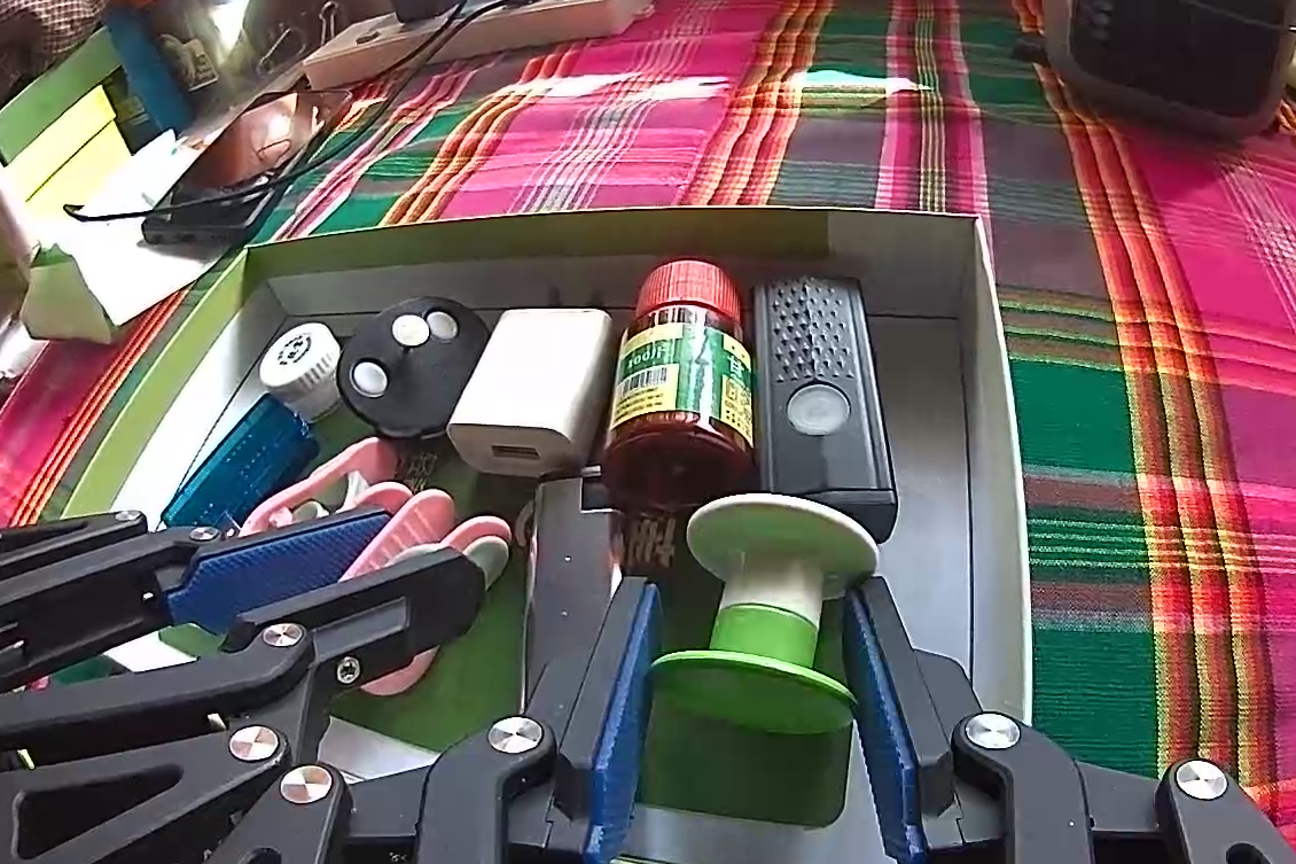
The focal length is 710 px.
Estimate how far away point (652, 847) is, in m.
0.110
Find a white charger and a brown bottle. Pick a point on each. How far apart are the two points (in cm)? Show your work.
White charger: at (532, 394), depth ≈ 15.5 cm
Brown bottle: at (681, 388), depth ≈ 13.8 cm
Difference in the image plane ≈ 3.6 cm
Depth difference = 15.5 - 13.8 = 1.7 cm
Straight-line distance = √(difference in the image plane² + depth difference²) = √(3.6² + 1.7²) = 4.0 cm
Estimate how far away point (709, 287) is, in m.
0.161
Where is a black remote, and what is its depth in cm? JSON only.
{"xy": [825, 388], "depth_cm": 14.5}
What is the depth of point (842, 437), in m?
0.136
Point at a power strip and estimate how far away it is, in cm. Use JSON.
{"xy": [492, 26], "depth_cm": 36.1}
